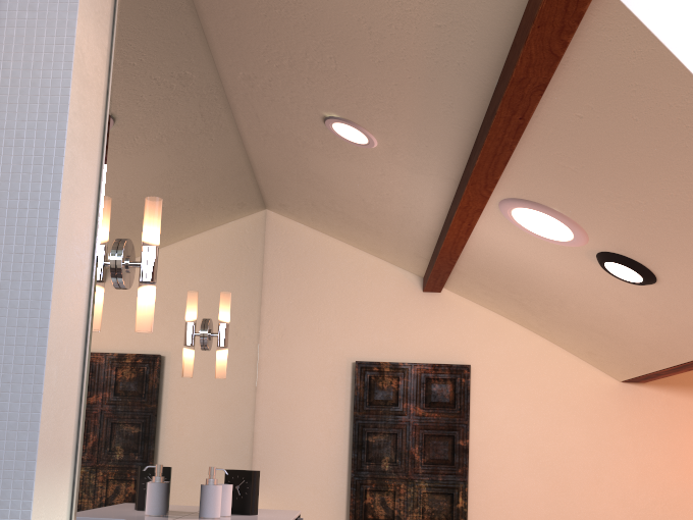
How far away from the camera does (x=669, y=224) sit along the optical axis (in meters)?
2.92

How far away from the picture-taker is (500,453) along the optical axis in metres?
5.00

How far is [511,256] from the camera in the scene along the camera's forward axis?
4049mm

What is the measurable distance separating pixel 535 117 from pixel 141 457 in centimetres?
148

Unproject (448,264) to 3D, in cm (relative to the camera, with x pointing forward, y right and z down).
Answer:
(449, 50, 3)

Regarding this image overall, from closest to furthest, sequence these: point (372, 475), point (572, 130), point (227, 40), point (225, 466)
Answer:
point (572, 130)
point (227, 40)
point (225, 466)
point (372, 475)

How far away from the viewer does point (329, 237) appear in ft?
17.4

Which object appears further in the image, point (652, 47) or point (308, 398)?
point (308, 398)

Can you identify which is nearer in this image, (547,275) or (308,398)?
(547,275)

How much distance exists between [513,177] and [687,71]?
1.09 metres

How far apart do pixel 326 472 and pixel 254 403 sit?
56 cm

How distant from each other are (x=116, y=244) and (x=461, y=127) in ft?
4.40

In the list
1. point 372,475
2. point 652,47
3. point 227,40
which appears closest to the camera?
point 652,47

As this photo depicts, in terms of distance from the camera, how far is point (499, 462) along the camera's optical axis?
4.99 metres

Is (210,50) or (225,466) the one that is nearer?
(210,50)

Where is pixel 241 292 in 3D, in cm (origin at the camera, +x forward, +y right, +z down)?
(432, -51, 15)

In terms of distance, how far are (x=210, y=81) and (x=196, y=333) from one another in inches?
36.7

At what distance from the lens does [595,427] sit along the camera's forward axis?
16.5 ft

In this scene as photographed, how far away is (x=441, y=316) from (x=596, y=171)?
244 centimetres

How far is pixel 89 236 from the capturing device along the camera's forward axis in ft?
6.34

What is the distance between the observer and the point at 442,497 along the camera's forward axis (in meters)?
4.89

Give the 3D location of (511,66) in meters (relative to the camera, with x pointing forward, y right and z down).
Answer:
(2.37, 0.42, -0.49)

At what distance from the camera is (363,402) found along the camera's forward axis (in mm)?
5014
